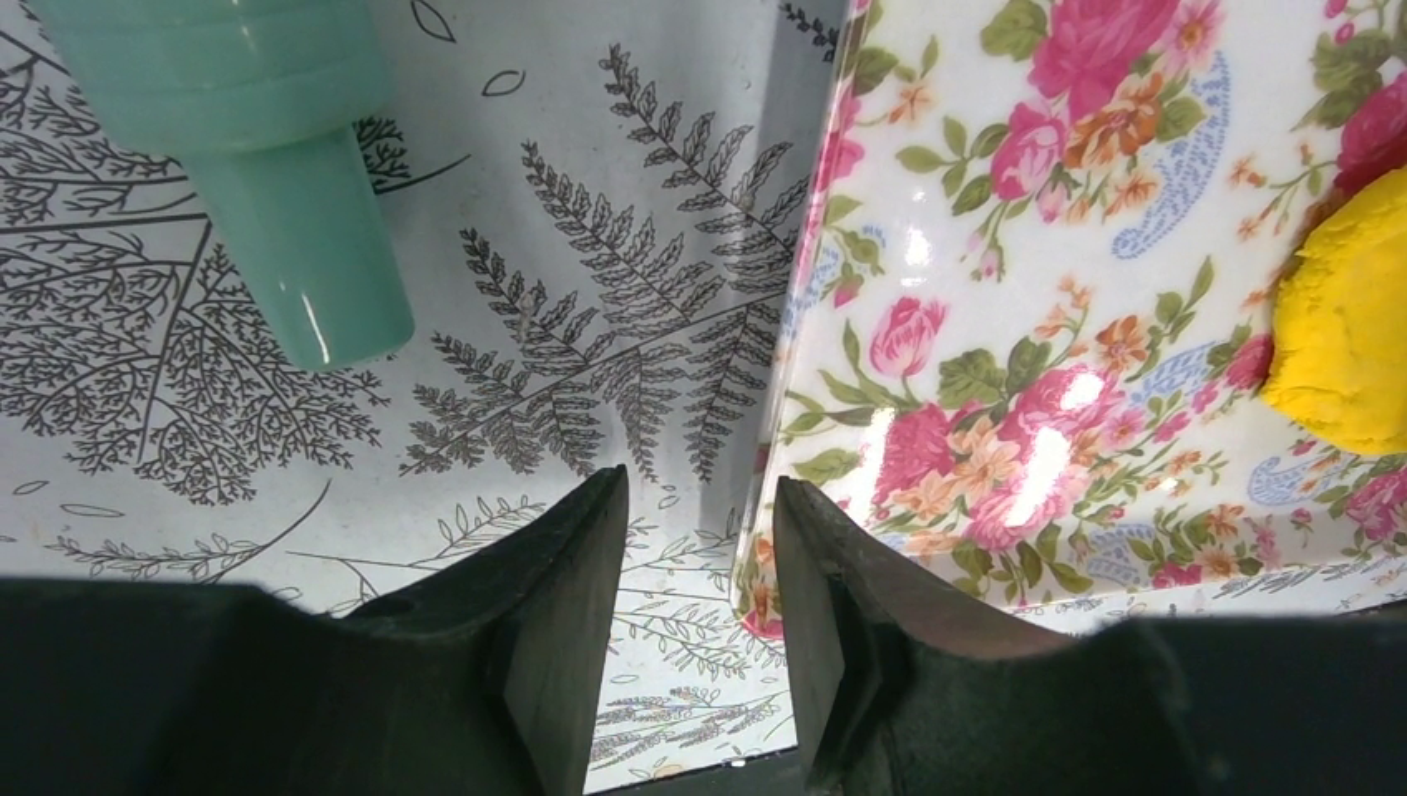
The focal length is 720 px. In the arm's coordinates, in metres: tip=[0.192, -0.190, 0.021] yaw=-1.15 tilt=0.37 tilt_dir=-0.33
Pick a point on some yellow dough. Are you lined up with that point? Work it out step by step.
Yellow dough: at (1336, 385)
Where the gripper would land: (682, 457)
Offset right in the picture ~ 0.164 m
Offset up in the picture ~ 0.003 m
Picture right, in the arm's axes = (cos(yaw), sin(yaw)) = (cos(-1.15), sin(-1.15)) = (0.408, -0.913)
Picture up, in the arm's axes = (-sin(yaw), cos(yaw)) = (0.913, 0.408)
Move = offset right * picture right + offset up * picture up = 0.164 * (0.408, -0.913) + 0.003 * (0.913, 0.408) = (0.070, -0.149) m
Goal = tip + move = (0.192, -0.190) + (0.070, -0.149) = (0.262, -0.339) m
Distance to move = sqrt(0.070**2 + (-0.149)**2) = 0.165 m
Lined up (within 0.02 m)? 0.165 >= 0.02, so no
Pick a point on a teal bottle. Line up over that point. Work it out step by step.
Teal bottle: at (231, 83)
Where the gripper would land: (682, 457)
Offset right in the picture ~ -0.055 m
Offset up in the picture ~ 0.086 m
Picture right, in the arm's axes = (cos(yaw), sin(yaw)) = (cos(-1.15), sin(-1.15)) = (0.408, -0.913)
Picture up, in the arm's axes = (-sin(yaw), cos(yaw)) = (0.913, 0.408)
Move = offset right * picture right + offset up * picture up = -0.055 * (0.408, -0.913) + 0.086 * (0.913, 0.408) = (0.056, 0.085) m
Goal = tip + move = (0.192, -0.190) + (0.056, 0.085) = (0.248, -0.105) m
Distance to move = sqrt(0.056**2 + 0.085**2) = 0.102 m
Lined up already (within 0.02 m)? 0.102 >= 0.02, so no
